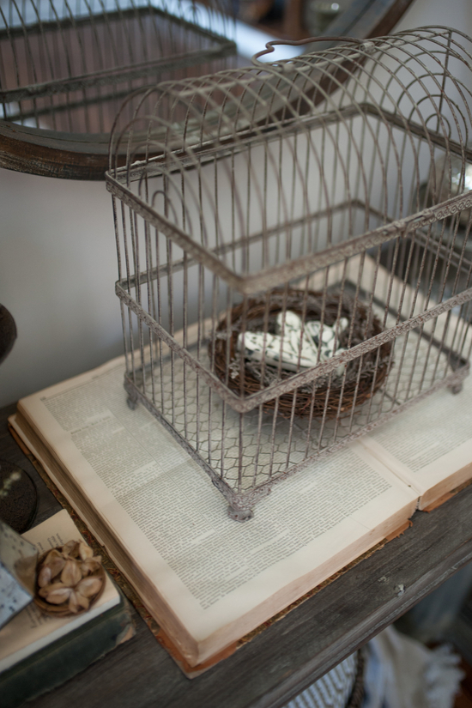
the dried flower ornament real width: 50 mm
